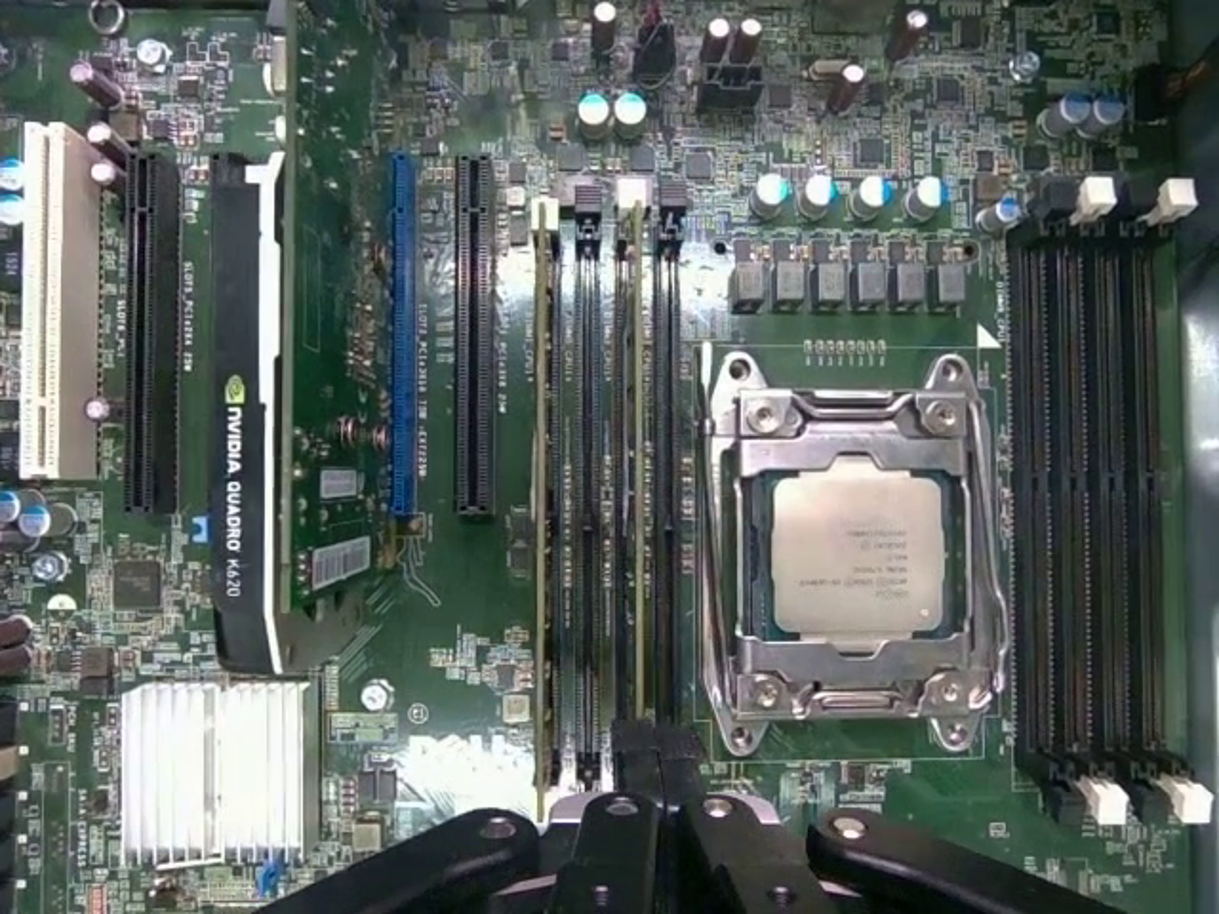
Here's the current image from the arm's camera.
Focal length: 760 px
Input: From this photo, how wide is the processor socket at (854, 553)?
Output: Somewhere near 4.4 cm.
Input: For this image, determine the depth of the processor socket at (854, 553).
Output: It's about 18.8 cm away.
